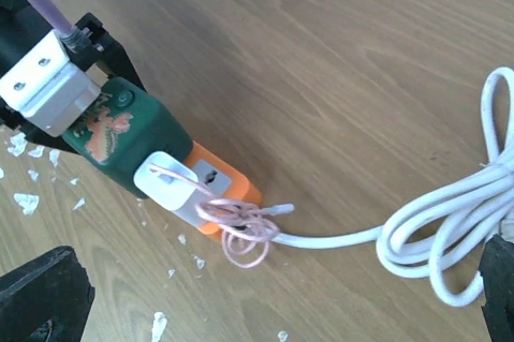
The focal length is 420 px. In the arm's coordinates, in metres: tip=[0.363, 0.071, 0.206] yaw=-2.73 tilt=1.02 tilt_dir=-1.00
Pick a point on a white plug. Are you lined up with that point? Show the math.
White plug: at (167, 179)
Where the gripper would land if it went straight down: (366, 333)
Offset right in the image ≈ -0.105 m
Offset up in the image ≈ 0.083 m
Image right, in the arm's axes = (cos(yaw), sin(yaw)) = (cos(-2.73), sin(-2.73)) = (-0.916, -0.400)
Image up, in the arm's axes = (-sin(yaw), cos(yaw)) = (0.400, -0.916)
Move = offset right · image right + offset up · image up = -0.105 · (-0.916, -0.400) + 0.083 · (0.400, -0.916) = (0.129, -0.034) m
Target = tip + move = (0.363, 0.071) + (0.129, -0.034) = (0.492, 0.037) m
Length of the move = √(0.129² + (-0.034)²) = 0.133 m
Lined up (within 0.02 m)? 0.133 ≥ 0.02, so no
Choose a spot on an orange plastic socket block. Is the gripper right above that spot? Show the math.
Orange plastic socket block: at (219, 188)
Where the gripper would land if it went straight down: (366, 333)
Offset right in the image ≈ -0.086 m
Offset up in the image ≈ 0.090 m
Image right, in the arm's axes = (cos(yaw), sin(yaw)) = (cos(-2.73), sin(-2.73)) = (-0.916, -0.400)
Image up, in the arm's axes = (-sin(yaw), cos(yaw)) = (0.400, -0.916)
Move = offset right · image right + offset up · image up = -0.086 · (-0.916, -0.400) + 0.090 · (0.400, -0.916) = (0.115, -0.048) m
Target = tip + move = (0.363, 0.071) + (0.115, -0.048) = (0.478, 0.023) m
Length of the move = √(0.115² + (-0.048)²) = 0.125 m
Lined up (within 0.02 m)? 0.125 ≥ 0.02, so no
